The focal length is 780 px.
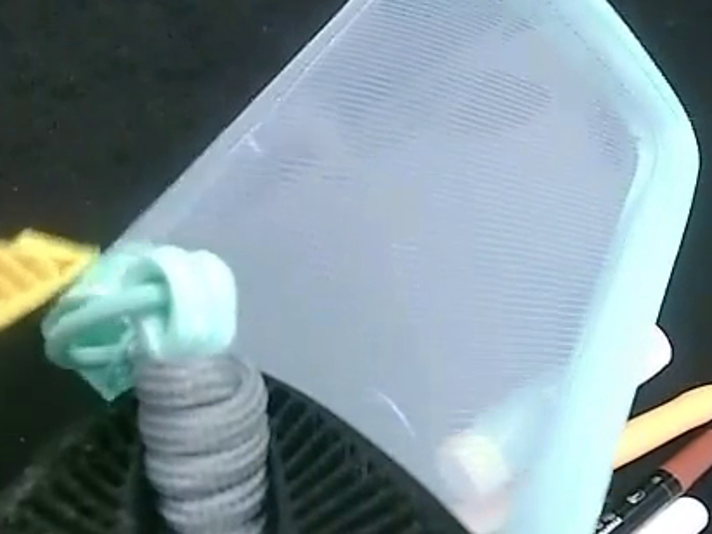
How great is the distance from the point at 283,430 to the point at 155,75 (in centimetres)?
15.9

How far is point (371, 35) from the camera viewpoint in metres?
0.257

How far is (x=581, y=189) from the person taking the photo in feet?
0.884

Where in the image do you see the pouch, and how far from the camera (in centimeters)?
[456, 174], 25.4 centimeters

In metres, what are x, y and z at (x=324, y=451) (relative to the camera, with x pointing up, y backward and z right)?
(-0.025, -0.107, -0.004)

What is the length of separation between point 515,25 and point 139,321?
20.8cm

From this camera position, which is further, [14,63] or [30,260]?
[14,63]

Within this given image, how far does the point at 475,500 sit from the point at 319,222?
0.094m

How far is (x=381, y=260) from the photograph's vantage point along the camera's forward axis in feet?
0.785

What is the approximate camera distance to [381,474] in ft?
0.337

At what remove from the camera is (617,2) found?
30.1 cm

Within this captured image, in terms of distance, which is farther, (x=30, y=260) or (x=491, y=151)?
(x=491, y=151)

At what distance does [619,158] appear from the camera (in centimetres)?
27.7

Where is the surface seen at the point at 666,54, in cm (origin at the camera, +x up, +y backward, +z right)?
(7.7, -30.4, 11.2)

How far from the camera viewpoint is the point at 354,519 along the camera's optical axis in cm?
9.5

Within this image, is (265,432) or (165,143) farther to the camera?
(165,143)

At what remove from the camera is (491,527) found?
0.235m

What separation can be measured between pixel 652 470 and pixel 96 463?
0.216m
